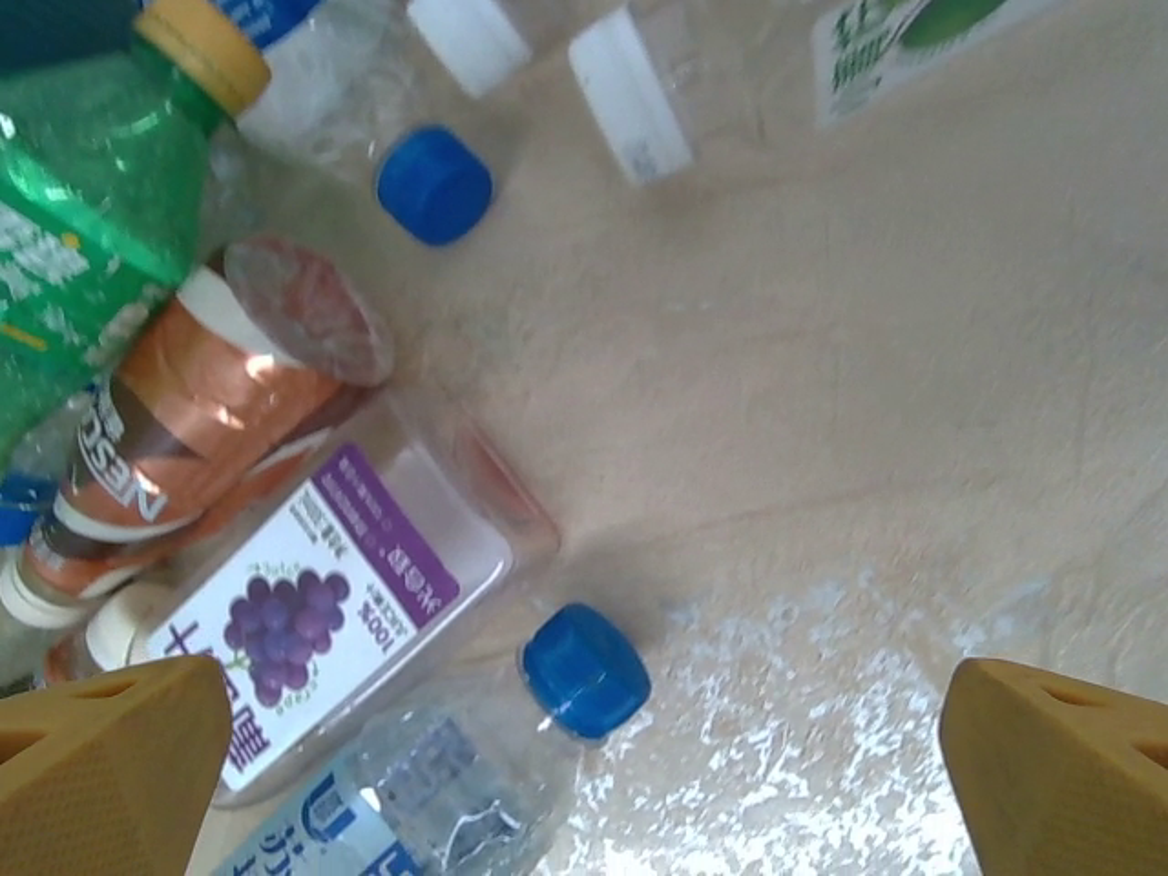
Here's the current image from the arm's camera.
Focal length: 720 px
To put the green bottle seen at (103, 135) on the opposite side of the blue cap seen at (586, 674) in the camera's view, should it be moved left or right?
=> right
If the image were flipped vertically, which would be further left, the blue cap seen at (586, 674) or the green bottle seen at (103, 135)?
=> the green bottle
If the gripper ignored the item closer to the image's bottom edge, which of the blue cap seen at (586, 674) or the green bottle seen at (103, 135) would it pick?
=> the green bottle
